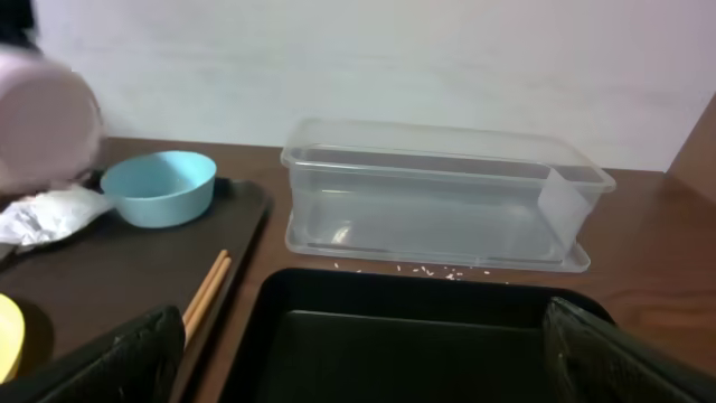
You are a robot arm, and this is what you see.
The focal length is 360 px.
Determine whether the spot at pixel (275, 128) or the tub at (435, 196) is closer to the camera.
(1) the spot at pixel (275, 128)
(2) the tub at (435, 196)
Answer:
2
Tell me how far into the scene the spot at pixel (52, 255) sits, measured from the camera.
(1) 35.3 centimeters
(2) 59.6 centimeters
Answer:
1
Please determine how far apart the black tray at (425, 347) and the spot at pixel (621, 153) are.
(1) 55.2 centimeters
(2) 110.7 centimeters
(3) 444.8 centimeters
(4) 221.8 centimeters
Answer:
1
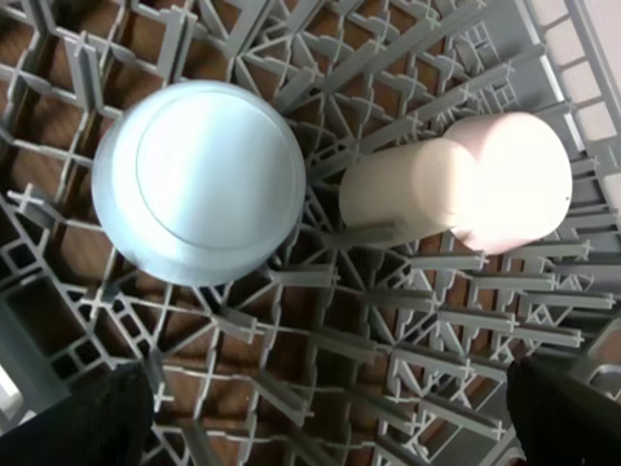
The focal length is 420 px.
Determine whether the white bowl at (515, 175) or the white cup at (405, 194) is closer to the camera.
(1) the white bowl
(2) the white cup
Answer:
2
Tell me how far into the scene the light blue bowl at (198, 181) sits, measured from the camera.
(1) 20.7 centimeters
(2) 32.2 centimeters
Answer:
1
Please determine how far apart the white cup at (405, 194) and the spot at pixel (594, 299) are.
(1) 39.7 centimeters
(2) 22.4 centimeters
Answer:
2
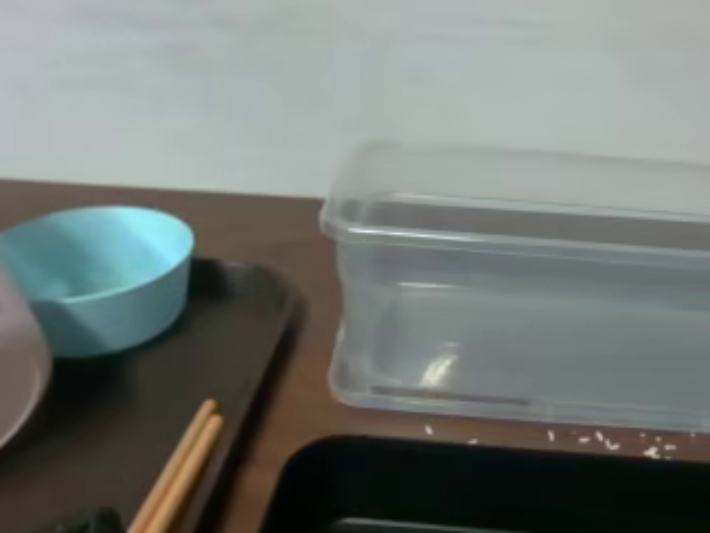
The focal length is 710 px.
Determine whether the spot at pixel (88, 58) or the spot at pixel (336, 378) is closer to the camera.
(1) the spot at pixel (88, 58)
(2) the spot at pixel (336, 378)
Answer:
2
Tell me how far into the scene the spot at pixel (233, 281) sits, measured from the camera.
(1) 87.8 centimeters
(2) 49.4 centimeters
(3) 156.2 centimeters
Answer:
2
Please determine how far apart the spot at pixel (93, 437) and the spot at pixel (123, 433) are.
Answer:
1.4 centimeters
